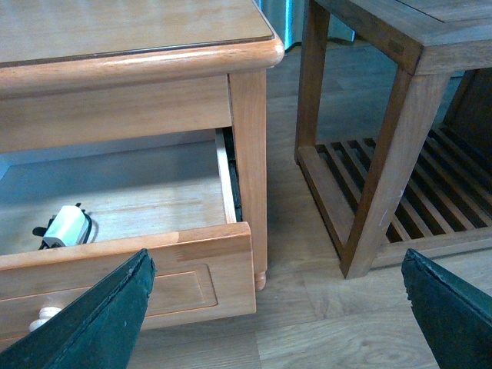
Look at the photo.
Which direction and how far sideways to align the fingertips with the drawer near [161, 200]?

12.3 cm left

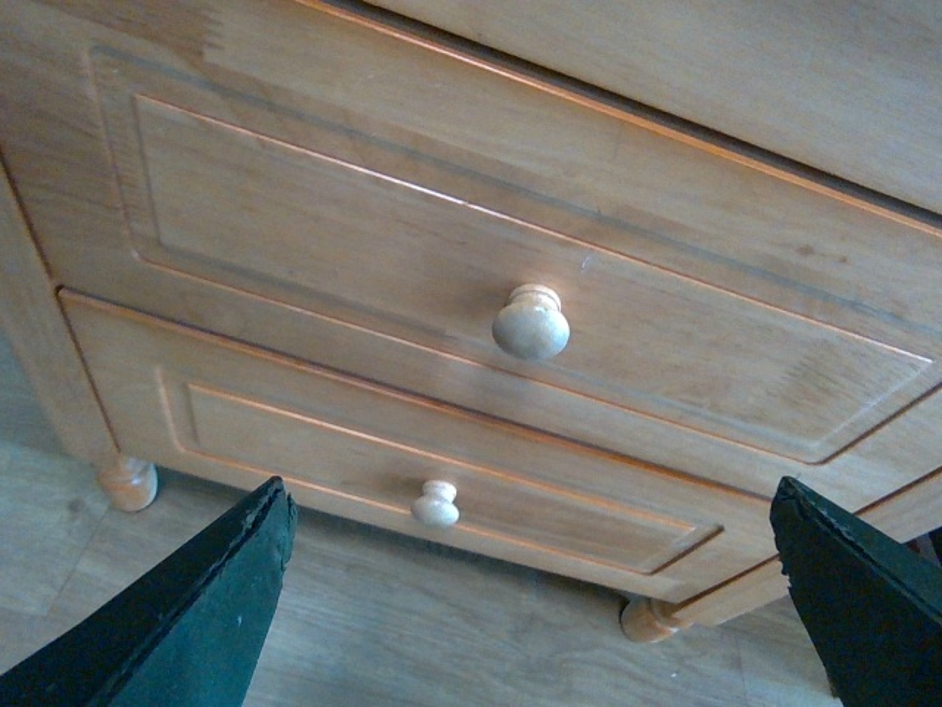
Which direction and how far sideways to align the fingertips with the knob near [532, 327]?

1.1 cm right

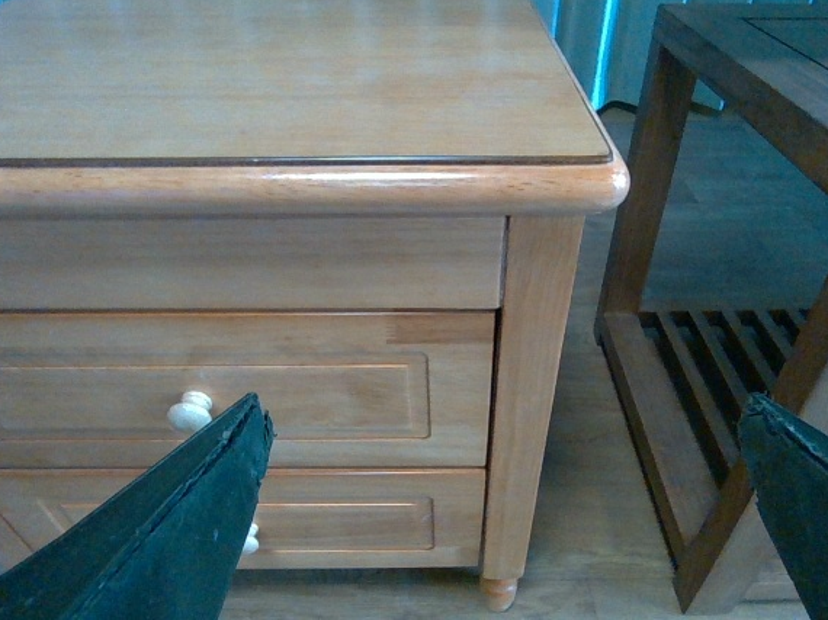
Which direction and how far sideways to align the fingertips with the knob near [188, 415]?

16.1 cm left

